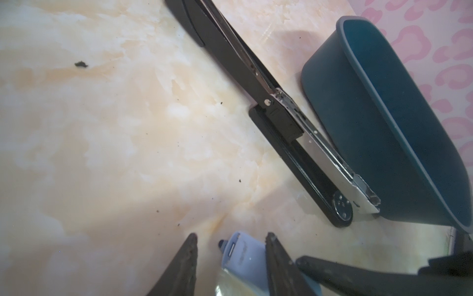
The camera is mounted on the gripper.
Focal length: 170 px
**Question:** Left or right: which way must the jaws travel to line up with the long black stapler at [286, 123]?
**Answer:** Right.

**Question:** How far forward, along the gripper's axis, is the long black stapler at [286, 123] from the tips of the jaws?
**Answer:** I'd say 8.4 cm.

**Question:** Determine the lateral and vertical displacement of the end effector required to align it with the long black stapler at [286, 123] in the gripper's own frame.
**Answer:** It's 5.4 cm to the right and 3.8 cm up.

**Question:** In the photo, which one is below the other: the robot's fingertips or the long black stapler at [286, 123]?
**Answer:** In the photo, the robot's fingertips are below the long black stapler at [286, 123].

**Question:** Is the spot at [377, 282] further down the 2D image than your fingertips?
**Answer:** Yes.

